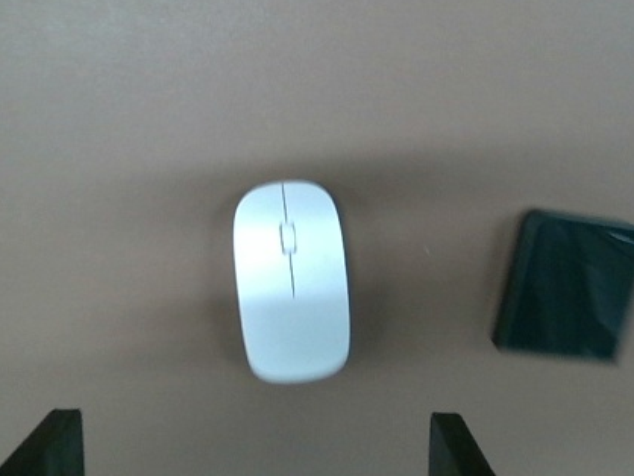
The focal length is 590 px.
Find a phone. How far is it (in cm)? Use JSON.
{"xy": [568, 285], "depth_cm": 33.6}
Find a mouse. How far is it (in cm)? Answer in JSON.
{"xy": [291, 279], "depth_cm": 31.1}
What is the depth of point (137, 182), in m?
0.313
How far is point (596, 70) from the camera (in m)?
0.322
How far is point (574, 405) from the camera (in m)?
0.366
